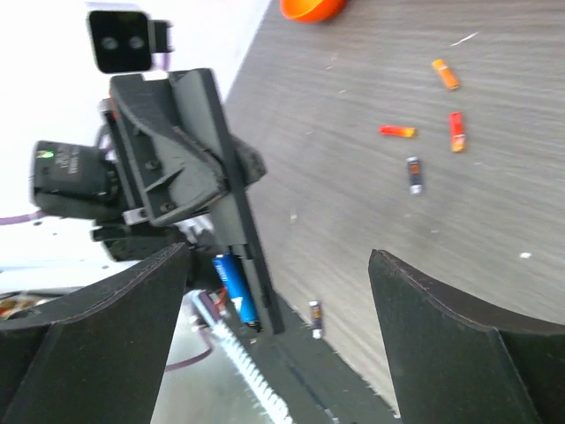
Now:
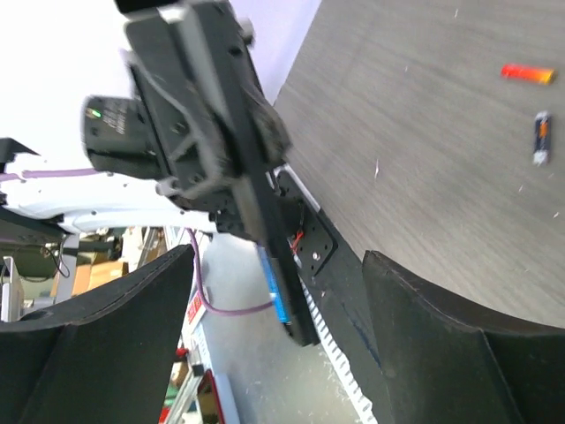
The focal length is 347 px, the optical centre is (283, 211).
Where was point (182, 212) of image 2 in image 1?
[107, 266]
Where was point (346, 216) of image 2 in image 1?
[269, 262]
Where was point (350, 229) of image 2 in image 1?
[274, 273]
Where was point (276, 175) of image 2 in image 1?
[199, 233]
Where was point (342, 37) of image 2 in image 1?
[255, 111]
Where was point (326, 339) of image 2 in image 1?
[259, 388]
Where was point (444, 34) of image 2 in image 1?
[335, 106]
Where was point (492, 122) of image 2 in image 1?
[378, 168]
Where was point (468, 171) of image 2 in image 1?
[367, 207]
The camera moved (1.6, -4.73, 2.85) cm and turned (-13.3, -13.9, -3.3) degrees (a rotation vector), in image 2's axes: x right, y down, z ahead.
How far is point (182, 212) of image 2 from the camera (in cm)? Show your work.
In image 1: (107, 266)
Lens distortion: small
With the camera's turn undone = (107, 266) rotated by (13.3, 13.9, 3.3) degrees = (204, 176)
Parallax in y = 176 − 212 = -36 px
Pixels from centre = 176 − 211 = -35 px
Depth = (focal length × move down − pixels from centre × move ahead) ÷ parallax = (347 × (-4.73) − (-35) × 2.85) ÷ (-36) = (-1641.31 − (-99.75)) ÷ (-36) = -1541.56 ÷ (-36) = 42.8 cm
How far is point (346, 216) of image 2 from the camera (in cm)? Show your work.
In image 1: (269, 262)
Lens distortion: small
With the camera's turn undone = (269, 262) rotated by (13.3, 13.9, 3.3) degrees = (354, 182)
Parallax in y = 182 − 216 = -34 px
Pixels from centre = 182 − 211 = -29 px
Depth = (focal length × move down − pixels from centre × move ahead) ÷ parallax = (347 × (-4.73) − (-29) × 2.85) ÷ (-34) = (-1641.31 − (-82.65)) ÷ (-34) = -1558.66 ÷ (-34) = 45.8 cm
